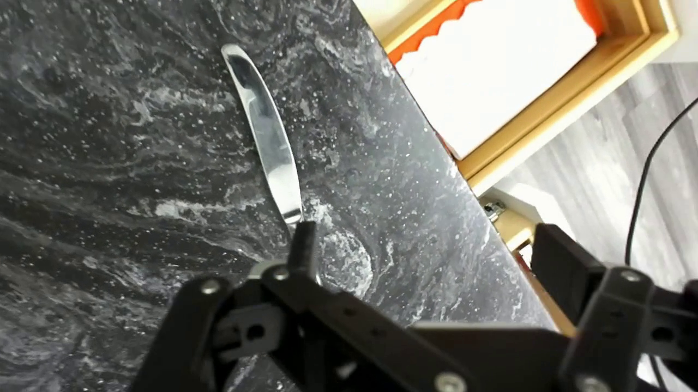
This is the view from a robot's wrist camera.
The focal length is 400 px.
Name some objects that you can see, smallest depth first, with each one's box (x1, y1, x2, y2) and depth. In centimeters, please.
silver butter knife: [221, 44, 303, 234], 25.7 cm
open wooden drawer: [378, 0, 679, 196], 40.6 cm

